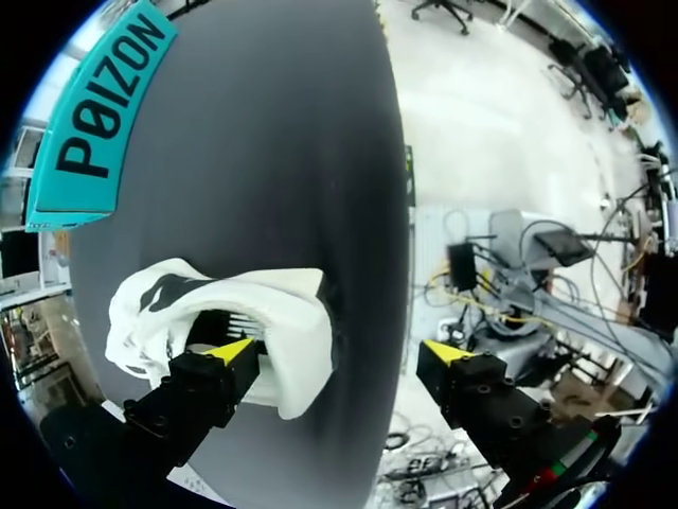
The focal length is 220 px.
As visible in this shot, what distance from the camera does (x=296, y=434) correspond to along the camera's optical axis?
0.22 meters

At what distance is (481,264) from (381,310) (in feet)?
2.70

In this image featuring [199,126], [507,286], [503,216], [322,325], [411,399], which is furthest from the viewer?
[411,399]

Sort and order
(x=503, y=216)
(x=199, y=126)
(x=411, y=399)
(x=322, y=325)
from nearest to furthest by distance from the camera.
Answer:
(x=322, y=325), (x=199, y=126), (x=503, y=216), (x=411, y=399)

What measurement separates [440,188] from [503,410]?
101.7cm

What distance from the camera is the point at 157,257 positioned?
20.1cm

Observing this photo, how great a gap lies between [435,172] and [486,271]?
19.53 inches

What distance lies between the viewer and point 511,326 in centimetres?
73.0

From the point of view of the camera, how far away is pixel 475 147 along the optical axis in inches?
34.42

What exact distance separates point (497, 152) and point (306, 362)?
130.0cm

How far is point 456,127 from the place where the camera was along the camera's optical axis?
0.87 meters

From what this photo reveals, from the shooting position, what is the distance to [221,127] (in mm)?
186

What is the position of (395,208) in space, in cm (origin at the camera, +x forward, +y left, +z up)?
(19.0, -4.8, 4.7)

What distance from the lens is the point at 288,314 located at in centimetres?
12.4

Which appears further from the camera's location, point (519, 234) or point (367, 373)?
point (519, 234)

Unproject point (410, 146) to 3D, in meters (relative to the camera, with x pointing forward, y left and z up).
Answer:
(0.890, -0.315, 0.519)

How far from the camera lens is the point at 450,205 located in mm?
823

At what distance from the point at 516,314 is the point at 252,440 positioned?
101.2 centimetres

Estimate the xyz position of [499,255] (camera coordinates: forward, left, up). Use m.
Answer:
(0.734, -0.632, 0.024)

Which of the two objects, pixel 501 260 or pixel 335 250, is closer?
pixel 335 250

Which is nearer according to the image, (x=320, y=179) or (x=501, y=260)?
(x=320, y=179)

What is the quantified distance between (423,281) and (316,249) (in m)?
0.75

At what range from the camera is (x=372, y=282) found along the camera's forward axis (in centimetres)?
19.6
